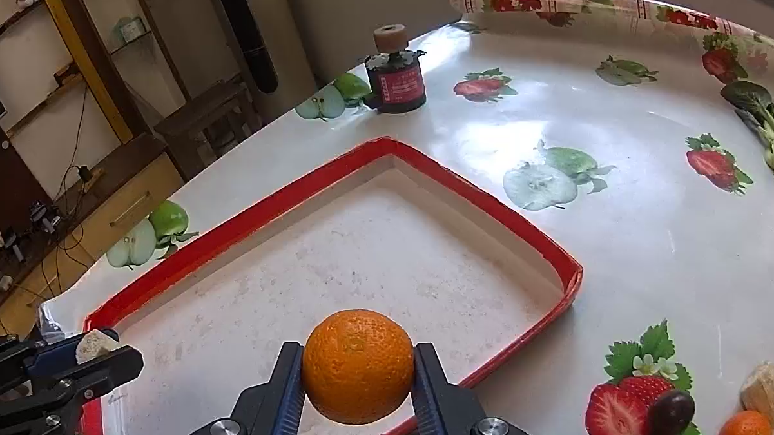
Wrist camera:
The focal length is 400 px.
> I need the width of the orange. (Unit: inches) Just the number.
1.2
> closer to camera: the dark grape or the orange?
orange
> From the orange at column 358, row 366, how far is the dark grape at column 675, row 411, in inches? Just the number.
6.3
